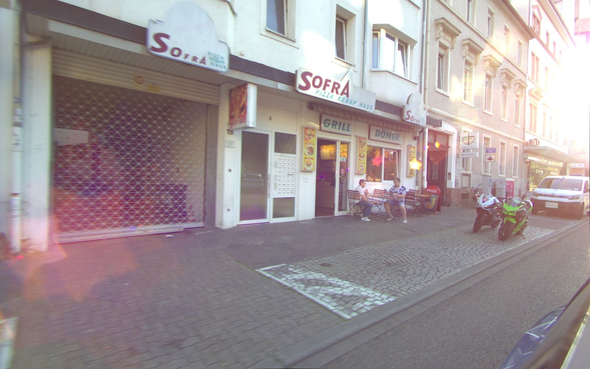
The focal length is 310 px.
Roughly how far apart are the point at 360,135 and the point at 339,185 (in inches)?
69.3

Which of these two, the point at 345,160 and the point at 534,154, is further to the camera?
the point at 534,154

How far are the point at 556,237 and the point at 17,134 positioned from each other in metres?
12.2

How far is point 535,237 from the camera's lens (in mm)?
8081

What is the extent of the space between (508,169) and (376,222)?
16.3 metres

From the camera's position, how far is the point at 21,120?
4.75 m

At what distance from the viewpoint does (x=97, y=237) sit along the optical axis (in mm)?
5939

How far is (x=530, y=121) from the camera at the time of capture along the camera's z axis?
76.1 ft

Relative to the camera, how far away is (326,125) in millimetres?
9140

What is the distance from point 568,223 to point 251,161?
11399mm

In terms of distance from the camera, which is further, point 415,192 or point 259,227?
point 415,192

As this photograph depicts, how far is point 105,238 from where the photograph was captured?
19.7ft

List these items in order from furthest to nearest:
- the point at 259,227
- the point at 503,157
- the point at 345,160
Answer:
the point at 503,157 > the point at 345,160 > the point at 259,227

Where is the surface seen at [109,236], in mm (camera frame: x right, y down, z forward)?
(-3620, 1071, 6090)

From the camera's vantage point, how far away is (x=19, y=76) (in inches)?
184

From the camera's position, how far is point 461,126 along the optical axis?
15305 millimetres

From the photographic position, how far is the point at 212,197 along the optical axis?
7367 millimetres

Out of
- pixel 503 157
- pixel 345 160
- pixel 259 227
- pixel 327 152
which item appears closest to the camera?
pixel 259 227

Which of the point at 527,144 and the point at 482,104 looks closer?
the point at 482,104

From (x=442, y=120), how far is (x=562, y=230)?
243 inches

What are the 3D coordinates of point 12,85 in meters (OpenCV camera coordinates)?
(-4.35, -1.44, 4.77)

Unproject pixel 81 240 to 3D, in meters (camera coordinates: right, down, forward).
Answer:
(-3.96, 1.08, 5.77)

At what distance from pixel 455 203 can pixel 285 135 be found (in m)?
10.3
